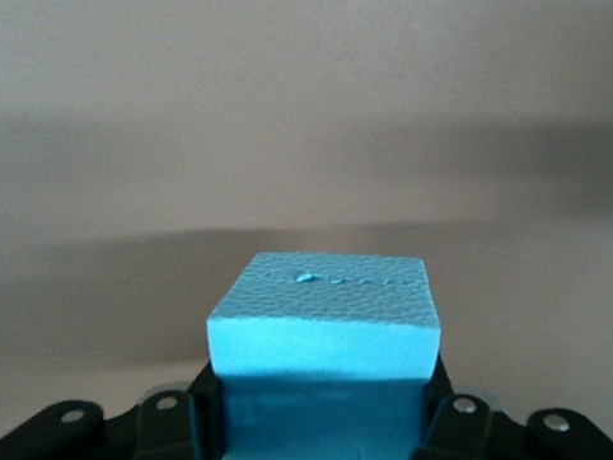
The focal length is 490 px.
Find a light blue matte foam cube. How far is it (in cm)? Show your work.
Location: (324, 341)
Edge pixels: (214, 370), (433, 370)
Size in pixels = 433 − 214 = 219 px
Physical size ≈ 5.7 cm
Distance from the camera = focal length × physical size ÷ size in pixels = 490 × 5.7 ÷ 219 = 12.8 cm
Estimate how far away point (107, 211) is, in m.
0.230
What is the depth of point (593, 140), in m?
0.280
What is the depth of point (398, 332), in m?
0.123
